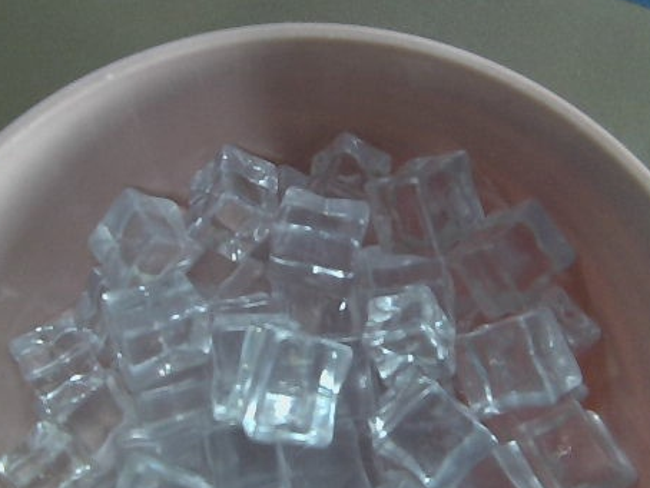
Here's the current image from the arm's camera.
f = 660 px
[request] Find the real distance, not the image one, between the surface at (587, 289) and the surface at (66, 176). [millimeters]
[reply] 141
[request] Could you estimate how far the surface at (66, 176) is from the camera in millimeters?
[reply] 165
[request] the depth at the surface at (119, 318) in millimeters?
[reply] 182
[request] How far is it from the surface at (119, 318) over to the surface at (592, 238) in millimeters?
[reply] 128
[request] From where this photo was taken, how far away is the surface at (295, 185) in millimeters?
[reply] 188
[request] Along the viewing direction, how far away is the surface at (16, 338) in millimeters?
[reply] 185
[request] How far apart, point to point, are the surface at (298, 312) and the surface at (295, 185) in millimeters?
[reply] 36
